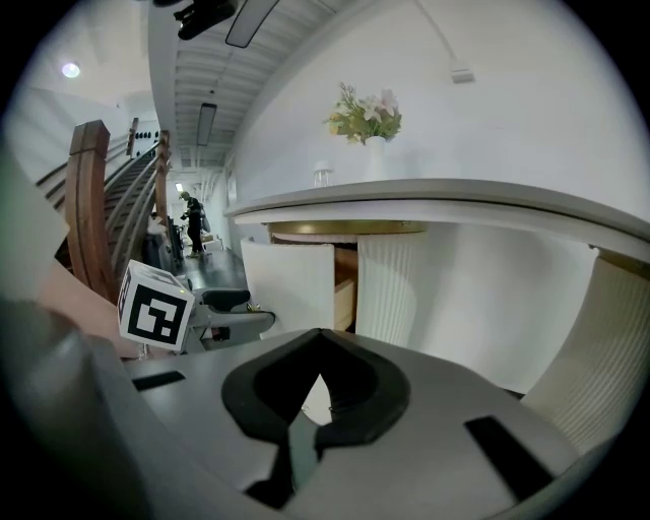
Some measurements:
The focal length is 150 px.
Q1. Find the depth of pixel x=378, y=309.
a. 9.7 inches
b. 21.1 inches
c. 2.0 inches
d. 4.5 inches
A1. a

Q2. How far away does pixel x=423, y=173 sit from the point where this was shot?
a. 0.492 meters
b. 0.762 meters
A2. a

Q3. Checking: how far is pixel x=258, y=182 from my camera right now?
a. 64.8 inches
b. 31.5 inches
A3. a

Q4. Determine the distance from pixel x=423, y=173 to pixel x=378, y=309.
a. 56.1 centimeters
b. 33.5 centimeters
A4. a

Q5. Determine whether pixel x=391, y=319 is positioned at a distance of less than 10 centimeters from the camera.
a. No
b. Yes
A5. a

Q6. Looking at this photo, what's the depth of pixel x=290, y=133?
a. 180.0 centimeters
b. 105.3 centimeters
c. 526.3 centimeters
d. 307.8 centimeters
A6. b

